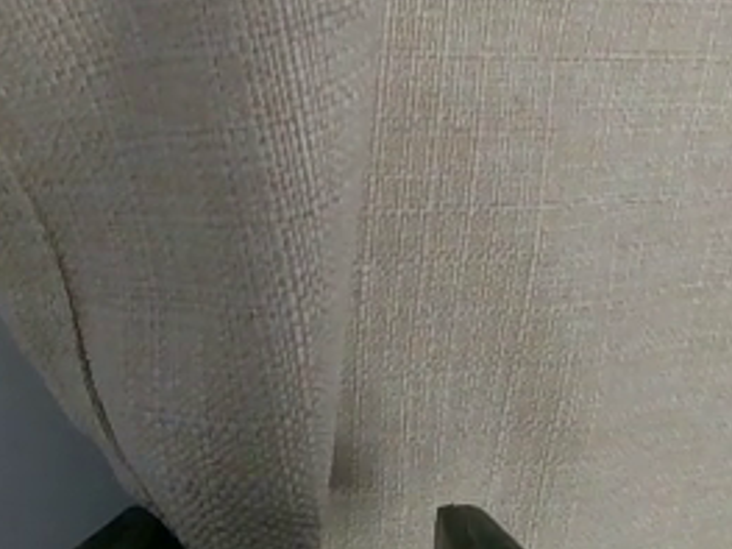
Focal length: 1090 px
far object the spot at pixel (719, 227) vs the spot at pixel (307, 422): the spot at pixel (719, 227)
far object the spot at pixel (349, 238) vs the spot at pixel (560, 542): the spot at pixel (560, 542)
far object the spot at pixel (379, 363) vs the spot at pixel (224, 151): the spot at pixel (379, 363)
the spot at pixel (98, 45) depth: 11.2 centimeters
